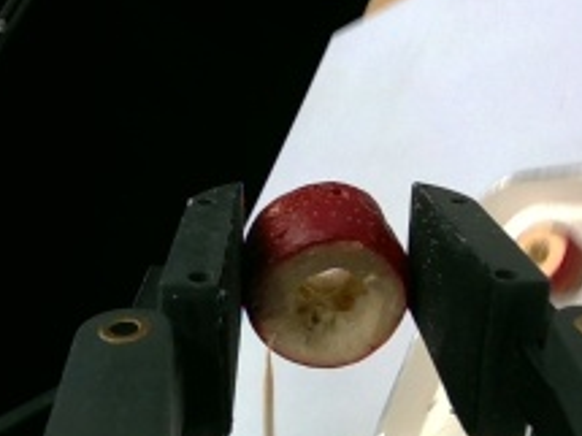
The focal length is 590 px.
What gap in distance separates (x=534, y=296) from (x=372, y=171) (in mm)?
357

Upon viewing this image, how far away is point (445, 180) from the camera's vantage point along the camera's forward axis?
34.4cm

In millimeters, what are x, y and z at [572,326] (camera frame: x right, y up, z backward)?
(33, -13, -70)

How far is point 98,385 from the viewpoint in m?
0.060

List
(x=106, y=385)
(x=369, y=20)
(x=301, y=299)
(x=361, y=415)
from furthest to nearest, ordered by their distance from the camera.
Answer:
(x=369, y=20), (x=361, y=415), (x=301, y=299), (x=106, y=385)

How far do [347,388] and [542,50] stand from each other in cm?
21.6

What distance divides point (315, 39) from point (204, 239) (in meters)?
1.367

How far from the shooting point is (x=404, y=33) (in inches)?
19.28

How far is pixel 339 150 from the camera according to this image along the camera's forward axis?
488 mm

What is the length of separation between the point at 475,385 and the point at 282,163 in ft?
1.701

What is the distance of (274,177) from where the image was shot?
593 mm

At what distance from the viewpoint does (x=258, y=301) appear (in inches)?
3.79

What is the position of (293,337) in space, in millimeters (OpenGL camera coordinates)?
(0, -19, -97)

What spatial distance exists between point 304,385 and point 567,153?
20.3 centimetres

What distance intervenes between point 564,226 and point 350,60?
35.4 centimetres

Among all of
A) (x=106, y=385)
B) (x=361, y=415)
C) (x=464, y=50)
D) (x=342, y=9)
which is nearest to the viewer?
(x=106, y=385)

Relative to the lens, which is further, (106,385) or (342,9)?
(342,9)

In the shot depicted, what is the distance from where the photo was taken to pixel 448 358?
3.44 inches

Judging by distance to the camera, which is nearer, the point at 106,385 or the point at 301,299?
the point at 106,385

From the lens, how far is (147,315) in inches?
2.87

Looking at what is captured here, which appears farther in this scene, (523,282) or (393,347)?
(393,347)

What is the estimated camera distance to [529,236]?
0.792 feet

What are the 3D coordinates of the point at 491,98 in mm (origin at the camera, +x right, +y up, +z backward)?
(117, 70, -343)
